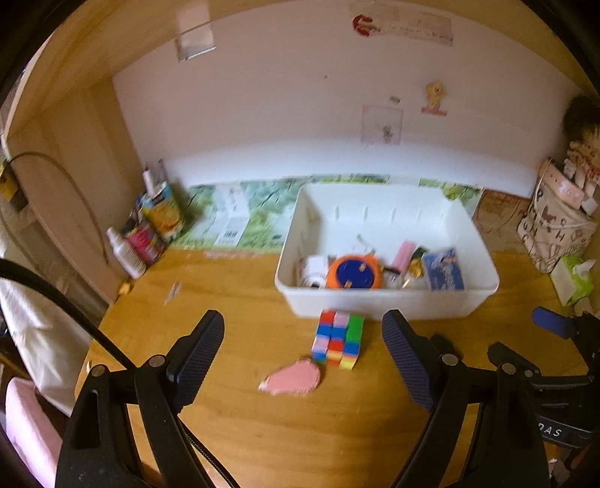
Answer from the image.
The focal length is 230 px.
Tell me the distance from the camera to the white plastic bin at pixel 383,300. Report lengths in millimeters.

About 262 millimeters

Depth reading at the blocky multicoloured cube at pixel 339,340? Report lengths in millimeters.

About 250 millimeters

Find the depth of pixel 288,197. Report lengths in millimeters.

About 470 millimeters

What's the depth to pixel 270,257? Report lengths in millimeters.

About 430 millimeters

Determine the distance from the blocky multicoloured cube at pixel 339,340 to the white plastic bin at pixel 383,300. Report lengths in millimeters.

About 71 millimeters

